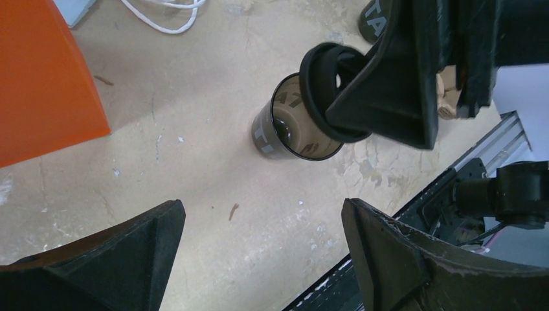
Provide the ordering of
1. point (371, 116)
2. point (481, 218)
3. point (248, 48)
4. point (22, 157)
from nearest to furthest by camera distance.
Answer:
point (371, 116) < point (22, 157) < point (248, 48) < point (481, 218)

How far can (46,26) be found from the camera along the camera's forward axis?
4.32 inches

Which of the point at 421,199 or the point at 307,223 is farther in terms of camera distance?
the point at 421,199

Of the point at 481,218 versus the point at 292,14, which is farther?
the point at 481,218

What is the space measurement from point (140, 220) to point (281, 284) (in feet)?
0.864

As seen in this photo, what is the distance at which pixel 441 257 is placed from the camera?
2.99 inches

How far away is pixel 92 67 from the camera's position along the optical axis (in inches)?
10.90

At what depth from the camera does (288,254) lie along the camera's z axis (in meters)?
0.341

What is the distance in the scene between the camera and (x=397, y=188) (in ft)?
1.432

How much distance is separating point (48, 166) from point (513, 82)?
31.67 inches

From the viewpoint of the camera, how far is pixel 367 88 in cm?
17.2

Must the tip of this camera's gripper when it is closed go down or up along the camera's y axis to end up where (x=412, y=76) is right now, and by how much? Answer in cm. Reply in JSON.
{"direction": "up", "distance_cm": 6.9}

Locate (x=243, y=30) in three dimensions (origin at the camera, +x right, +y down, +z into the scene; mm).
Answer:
(-45, -164, 357)

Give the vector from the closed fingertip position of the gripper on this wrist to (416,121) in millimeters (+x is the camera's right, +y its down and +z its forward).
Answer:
(89, -46, 14)

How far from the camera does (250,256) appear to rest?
1.051 ft

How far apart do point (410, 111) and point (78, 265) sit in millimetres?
164

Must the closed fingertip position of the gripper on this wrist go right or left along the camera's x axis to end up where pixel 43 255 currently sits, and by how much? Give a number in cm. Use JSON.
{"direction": "left", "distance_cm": 5.7}

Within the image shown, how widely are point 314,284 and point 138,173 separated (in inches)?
9.79

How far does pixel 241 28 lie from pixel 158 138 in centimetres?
17.7

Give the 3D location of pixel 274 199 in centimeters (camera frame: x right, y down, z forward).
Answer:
(-0.5, 5.1, 34.4)

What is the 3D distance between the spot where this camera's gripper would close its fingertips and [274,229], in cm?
19.9

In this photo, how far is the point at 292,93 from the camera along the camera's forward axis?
30.6cm

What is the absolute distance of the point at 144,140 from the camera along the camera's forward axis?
0.947 ft

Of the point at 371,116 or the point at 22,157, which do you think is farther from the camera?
the point at 22,157

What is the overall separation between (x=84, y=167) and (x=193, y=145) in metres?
0.104

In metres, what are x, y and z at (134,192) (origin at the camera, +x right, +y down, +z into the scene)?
(-0.145, 0.034, 0.279)

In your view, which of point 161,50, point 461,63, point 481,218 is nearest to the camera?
point 461,63
